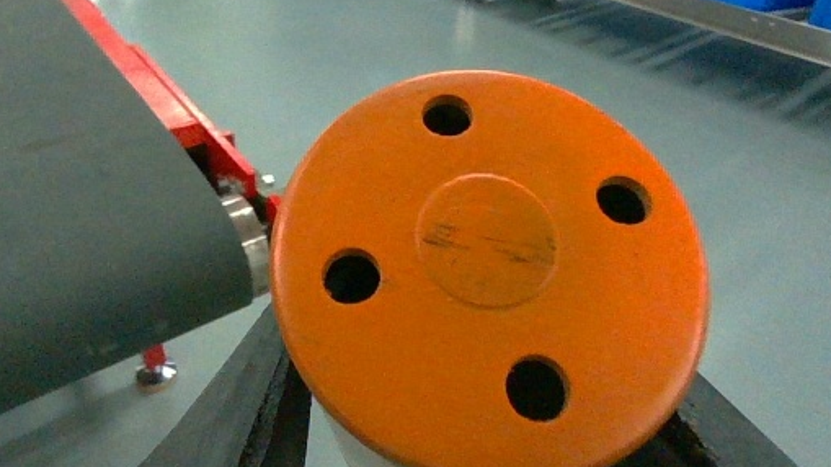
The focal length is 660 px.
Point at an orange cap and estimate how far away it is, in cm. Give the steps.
Pixel: (490, 265)
Opposite edges: (273, 280), (706, 280)
Span in the image = 706 - 273 = 433 px
True span ~ 4.3 cm
Distance = focal length * true span / span in the image = 660 * 4.3 / 433 = 6.6 cm
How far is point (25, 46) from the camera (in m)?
0.756
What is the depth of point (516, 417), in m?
0.062
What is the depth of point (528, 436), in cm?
6.2
